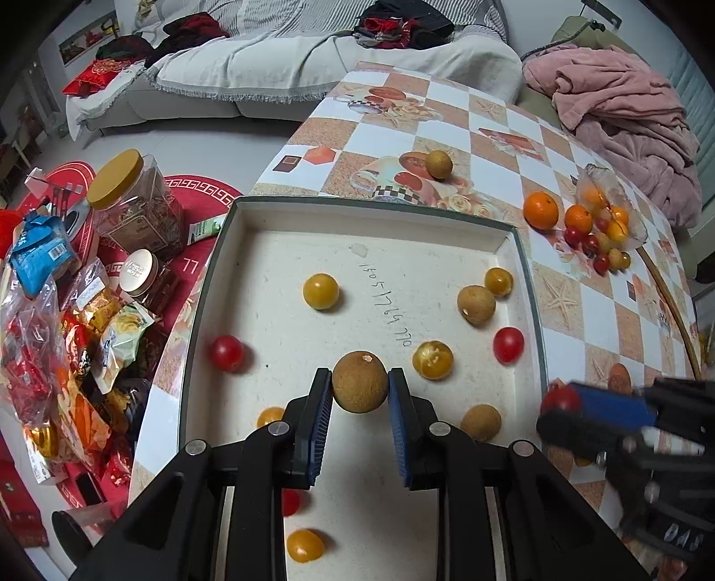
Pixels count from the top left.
I'm curious how wide the yellow cherry tomato at (433, 359) is.
2.3 cm
I need to know which is nearer the camera, the white tray or the red cherry tomato at (507, 339).
the white tray
Quick check: how far is the yellow cherry tomato at (433, 359) from the red cherry tomato at (507, 339)?
5.8 cm
